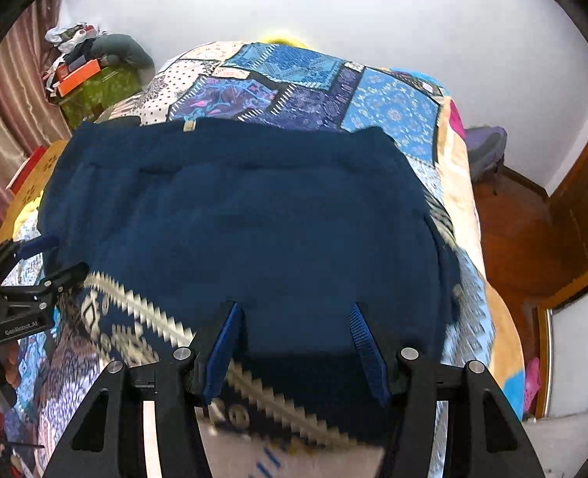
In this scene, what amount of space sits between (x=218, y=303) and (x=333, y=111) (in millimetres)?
416

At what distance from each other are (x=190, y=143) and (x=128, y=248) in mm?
105

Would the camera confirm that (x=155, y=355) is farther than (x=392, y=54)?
No

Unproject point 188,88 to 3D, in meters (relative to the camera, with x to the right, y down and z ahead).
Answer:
(-0.220, -0.320, 0.396)

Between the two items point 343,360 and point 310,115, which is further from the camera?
point 310,115

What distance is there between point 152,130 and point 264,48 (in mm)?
443

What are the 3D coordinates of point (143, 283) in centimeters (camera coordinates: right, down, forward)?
(-9.3, 2.6, 12.5)

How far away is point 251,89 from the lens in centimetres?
39.1

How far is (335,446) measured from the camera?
3.59 inches

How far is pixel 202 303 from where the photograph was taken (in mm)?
118

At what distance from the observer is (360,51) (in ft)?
2.960

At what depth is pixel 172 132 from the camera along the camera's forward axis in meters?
0.198

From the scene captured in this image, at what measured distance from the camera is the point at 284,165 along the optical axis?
166 mm

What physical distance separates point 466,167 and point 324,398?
1.823 feet

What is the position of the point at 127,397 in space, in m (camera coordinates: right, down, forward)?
(-0.053, 0.050, 0.050)

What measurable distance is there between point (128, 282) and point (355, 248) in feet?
0.471

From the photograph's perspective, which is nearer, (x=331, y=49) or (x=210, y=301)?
(x=210, y=301)

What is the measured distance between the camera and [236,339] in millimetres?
99

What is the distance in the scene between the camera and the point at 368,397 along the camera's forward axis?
0.097m

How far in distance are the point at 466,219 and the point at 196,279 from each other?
1.339ft

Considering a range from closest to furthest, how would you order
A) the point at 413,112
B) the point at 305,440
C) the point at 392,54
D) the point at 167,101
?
the point at 305,440
the point at 167,101
the point at 413,112
the point at 392,54

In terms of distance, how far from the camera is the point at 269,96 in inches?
15.72

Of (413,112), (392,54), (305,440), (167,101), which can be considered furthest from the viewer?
(392,54)
